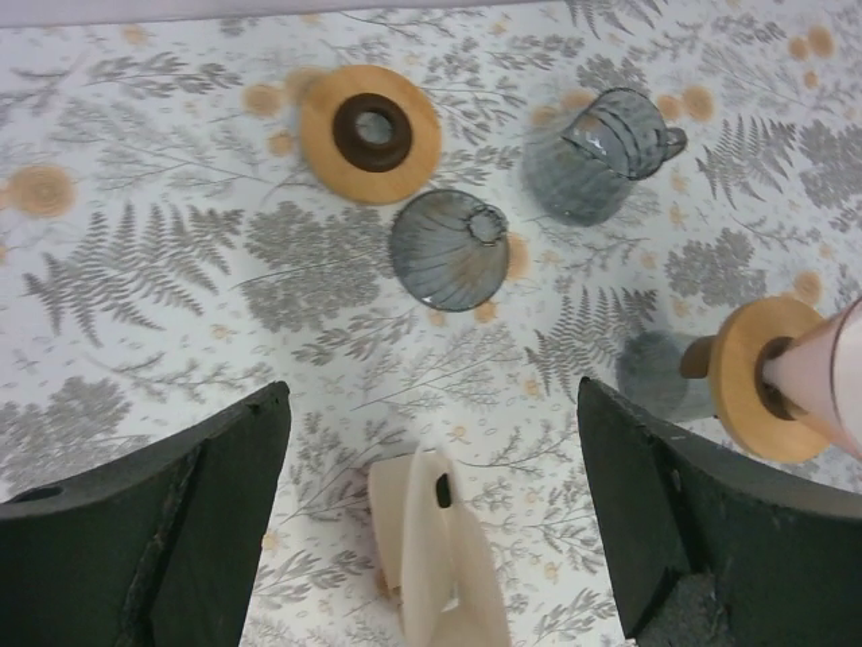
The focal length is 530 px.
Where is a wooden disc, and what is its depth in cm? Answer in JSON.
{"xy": [372, 188], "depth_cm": 43.8}
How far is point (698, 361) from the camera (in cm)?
43.4
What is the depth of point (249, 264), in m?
0.42
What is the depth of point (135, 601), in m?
0.07
